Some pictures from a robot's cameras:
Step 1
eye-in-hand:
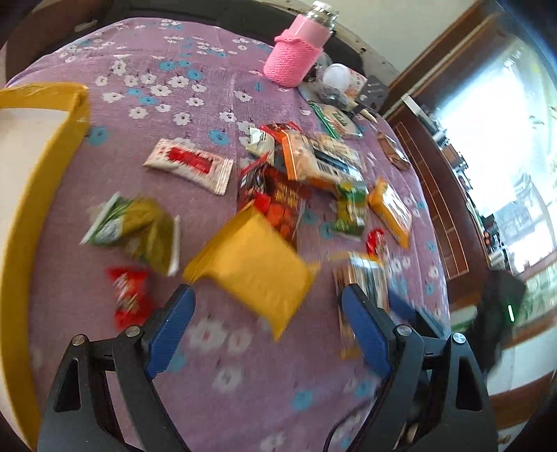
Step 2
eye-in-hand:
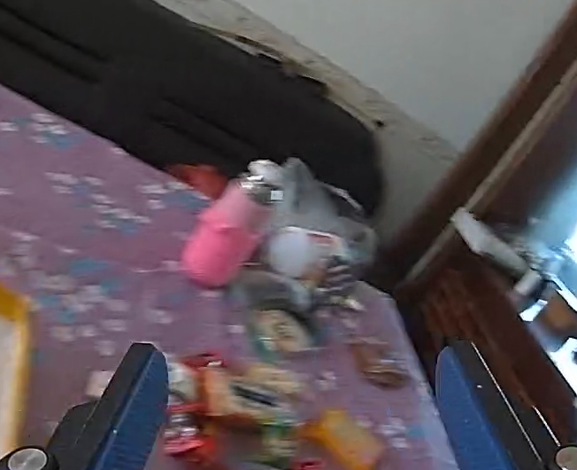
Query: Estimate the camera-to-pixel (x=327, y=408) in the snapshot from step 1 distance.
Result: About 13.2 centimeters.
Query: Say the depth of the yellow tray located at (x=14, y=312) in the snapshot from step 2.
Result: It's roughly 47.4 centimeters from the lens.
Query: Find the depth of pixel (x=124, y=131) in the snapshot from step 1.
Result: Approximately 14.9 centimeters.
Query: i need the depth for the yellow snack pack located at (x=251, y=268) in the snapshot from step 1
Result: The depth is 12.6 centimeters.
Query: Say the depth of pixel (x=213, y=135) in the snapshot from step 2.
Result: Close to 175.2 centimeters.
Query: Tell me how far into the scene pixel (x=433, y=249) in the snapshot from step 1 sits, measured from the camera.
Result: It's about 32.6 centimeters away.
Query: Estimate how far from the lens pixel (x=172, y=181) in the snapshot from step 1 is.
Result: 15.8 centimeters or so.
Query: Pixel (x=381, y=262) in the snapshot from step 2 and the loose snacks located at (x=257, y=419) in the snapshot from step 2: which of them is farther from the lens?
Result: Pixel (x=381, y=262) in the snapshot from step 2 lies farther out.
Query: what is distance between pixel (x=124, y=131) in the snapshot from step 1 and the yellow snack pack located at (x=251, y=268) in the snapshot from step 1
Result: The distance is about 17.3 centimeters.
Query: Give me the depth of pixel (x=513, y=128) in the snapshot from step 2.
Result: I'd estimate 186.6 centimeters.
